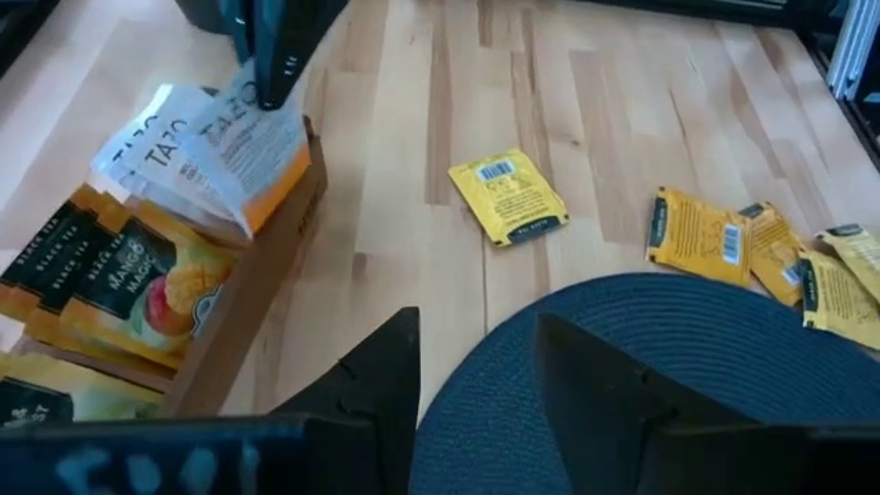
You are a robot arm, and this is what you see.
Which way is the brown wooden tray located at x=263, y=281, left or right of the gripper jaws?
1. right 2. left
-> 2
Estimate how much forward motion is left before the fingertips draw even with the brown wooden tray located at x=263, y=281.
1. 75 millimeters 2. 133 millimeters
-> 2
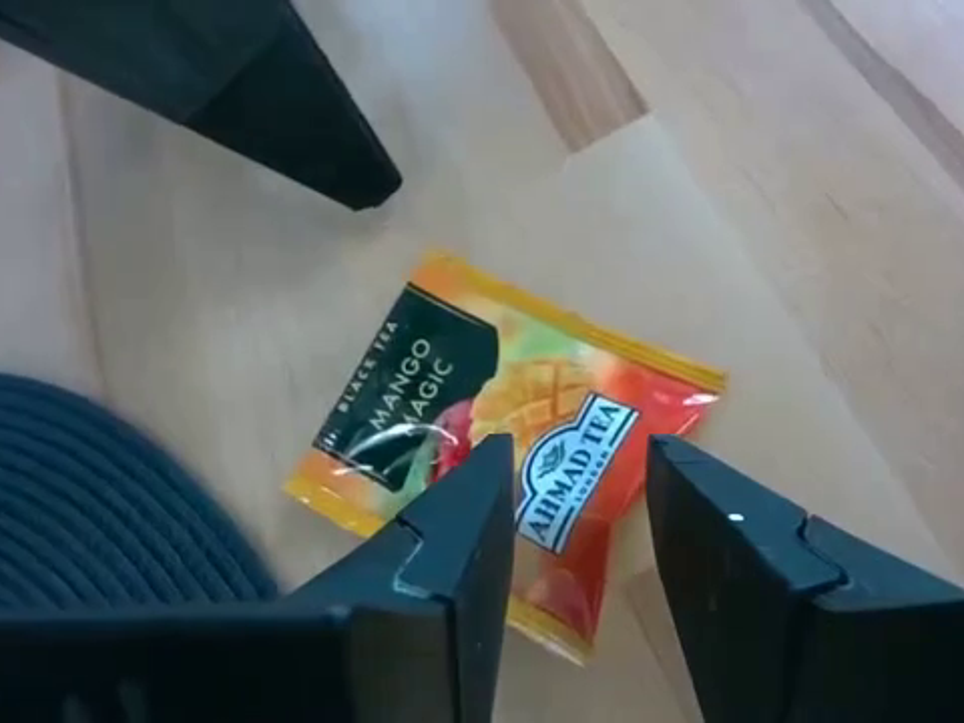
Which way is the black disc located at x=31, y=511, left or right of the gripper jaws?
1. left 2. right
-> 1
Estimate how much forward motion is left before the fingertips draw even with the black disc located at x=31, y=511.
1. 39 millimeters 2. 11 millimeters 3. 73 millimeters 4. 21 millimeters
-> 1
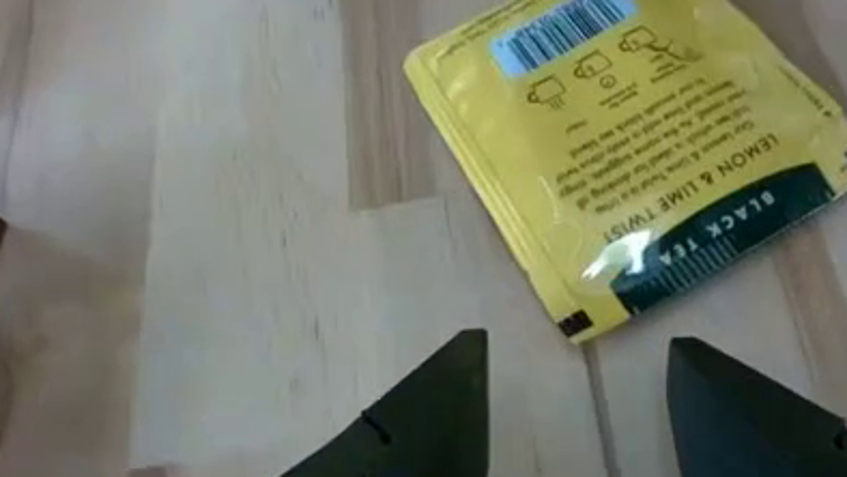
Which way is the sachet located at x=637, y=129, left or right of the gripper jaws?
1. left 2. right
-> 2
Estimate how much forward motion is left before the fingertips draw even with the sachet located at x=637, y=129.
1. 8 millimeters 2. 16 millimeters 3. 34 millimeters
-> 3
